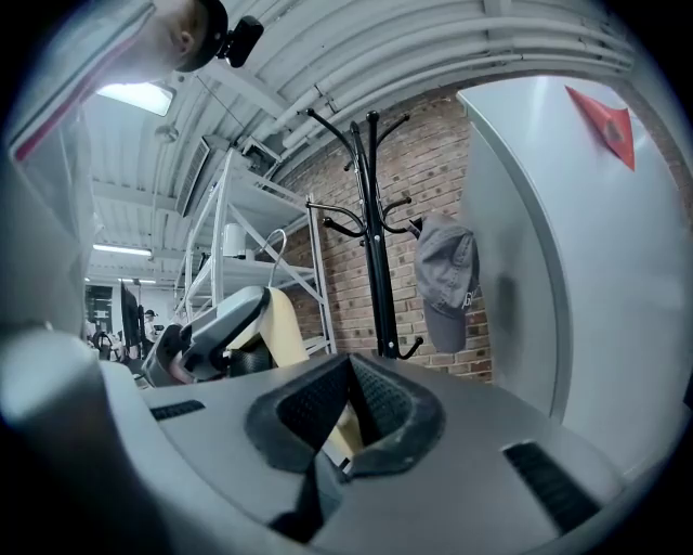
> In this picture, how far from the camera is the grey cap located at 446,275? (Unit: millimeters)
The depth is 263 millimeters.
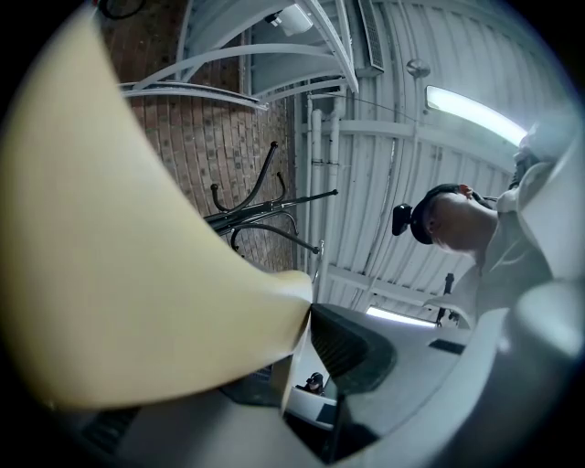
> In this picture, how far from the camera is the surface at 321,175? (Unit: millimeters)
The depth is 1331 millimeters.
